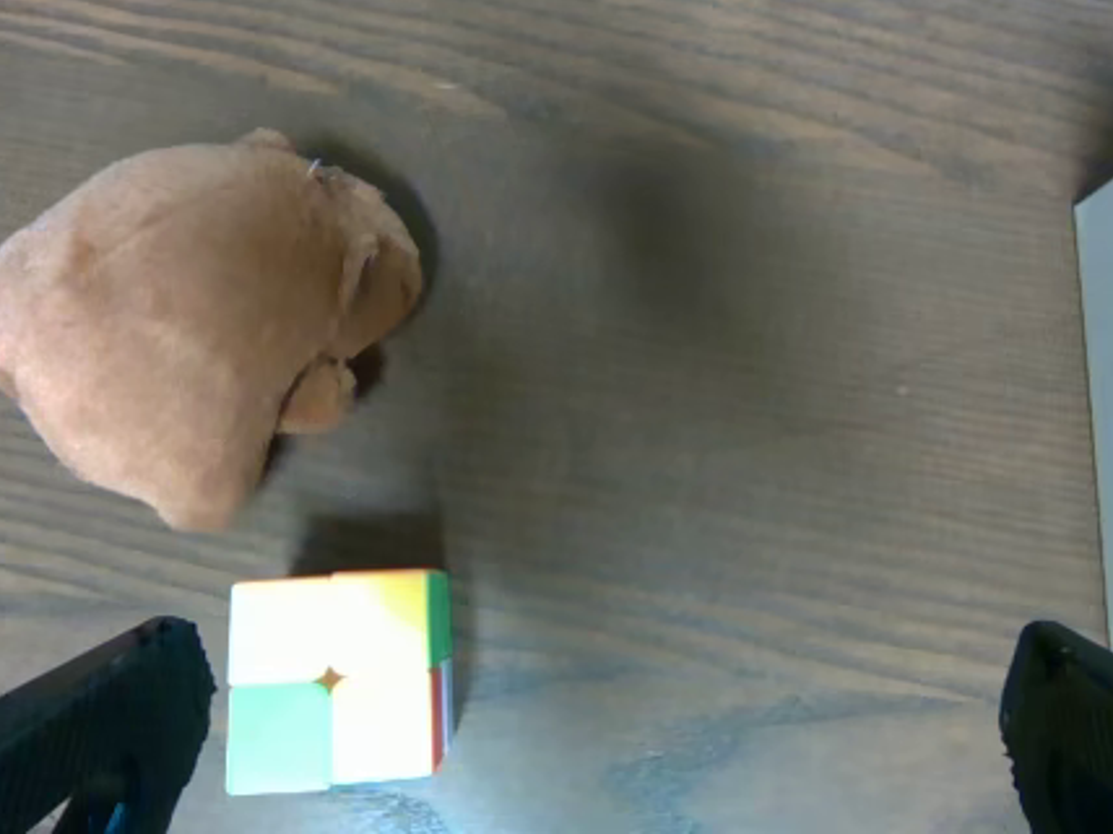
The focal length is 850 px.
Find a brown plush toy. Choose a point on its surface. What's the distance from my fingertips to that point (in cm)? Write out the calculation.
Where the fingertips would meet: pixel (586, 666), depth: about 9.5 cm
Brown plush toy: pixel (175, 310), depth: about 19.5 cm
Forward = object depth - fingertip depth = 19.5 - 9.5 = 10.0 cm
Right of the fingertips: about -9.6 cm
Down from the fingertips: about -4.7 cm
Distance = sqrt(forward^2 + right^2 + down^2) = sqrt(10.0^2 + (-9.6)^2 + (-4.7)^2) = 14.6 cm
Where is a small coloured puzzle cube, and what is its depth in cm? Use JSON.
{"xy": [341, 692], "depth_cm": 20.4}
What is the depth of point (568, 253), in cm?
29.2
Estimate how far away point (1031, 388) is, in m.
0.29
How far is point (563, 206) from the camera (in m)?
0.30
